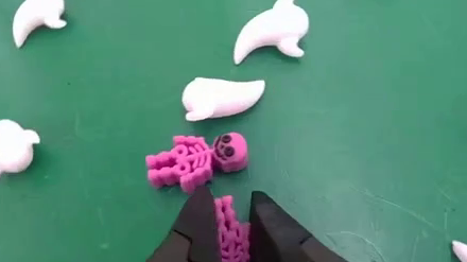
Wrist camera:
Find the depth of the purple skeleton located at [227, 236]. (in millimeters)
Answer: ~100 mm
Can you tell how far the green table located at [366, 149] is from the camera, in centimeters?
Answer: ~10.6 cm
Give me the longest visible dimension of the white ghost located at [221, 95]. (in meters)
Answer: ~0.026 m
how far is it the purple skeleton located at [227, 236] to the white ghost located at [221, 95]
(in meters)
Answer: ~0.046 m
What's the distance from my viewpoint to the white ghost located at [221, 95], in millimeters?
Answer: ~117 mm
